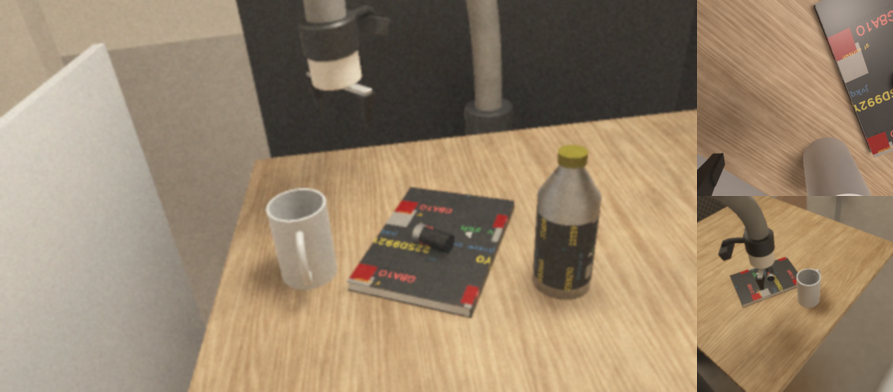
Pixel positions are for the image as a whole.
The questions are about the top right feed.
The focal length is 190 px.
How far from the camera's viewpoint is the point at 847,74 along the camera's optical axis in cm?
24.9

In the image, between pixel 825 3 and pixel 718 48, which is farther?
pixel 718 48

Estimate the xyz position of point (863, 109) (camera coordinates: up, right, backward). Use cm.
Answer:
(-1.6, 9.5, -26.7)

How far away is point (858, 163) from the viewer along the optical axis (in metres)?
0.32

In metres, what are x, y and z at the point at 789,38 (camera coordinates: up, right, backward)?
(0.077, -0.008, -0.246)

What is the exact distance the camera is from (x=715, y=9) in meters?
0.23

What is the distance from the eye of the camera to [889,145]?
0.29 meters

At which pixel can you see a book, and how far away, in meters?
[874,63], 0.246 meters

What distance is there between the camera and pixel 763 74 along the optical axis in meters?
0.26

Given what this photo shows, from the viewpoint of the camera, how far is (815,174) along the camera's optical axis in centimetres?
23.8

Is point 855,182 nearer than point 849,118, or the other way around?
point 855,182

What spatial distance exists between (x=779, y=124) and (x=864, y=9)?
0.610 ft

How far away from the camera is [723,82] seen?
262mm

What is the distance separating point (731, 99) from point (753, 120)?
4.4cm

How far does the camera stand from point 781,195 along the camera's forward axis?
1.100 ft

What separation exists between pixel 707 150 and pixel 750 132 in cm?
7.6

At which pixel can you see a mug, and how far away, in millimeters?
(832, 170), 230 millimeters

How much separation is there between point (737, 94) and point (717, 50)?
6.5 cm

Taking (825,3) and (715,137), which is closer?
(825,3)
